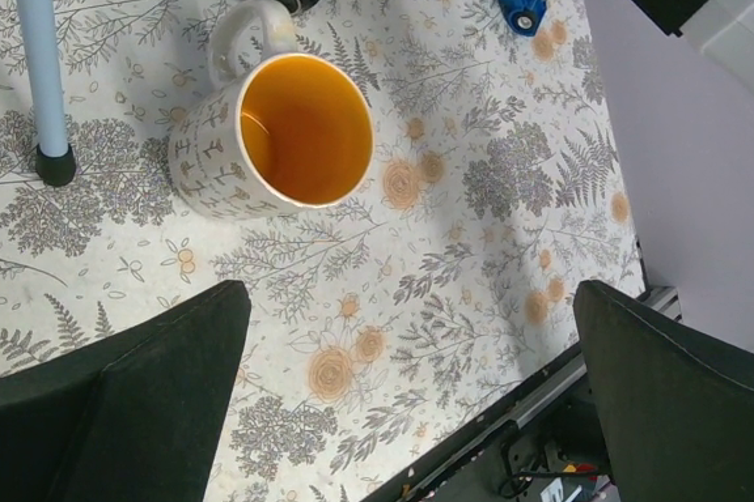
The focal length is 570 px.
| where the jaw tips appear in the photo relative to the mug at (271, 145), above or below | below |
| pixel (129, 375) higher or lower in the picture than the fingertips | lower |
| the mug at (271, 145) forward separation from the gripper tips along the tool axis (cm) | 22.1 |
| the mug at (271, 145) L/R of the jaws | left |
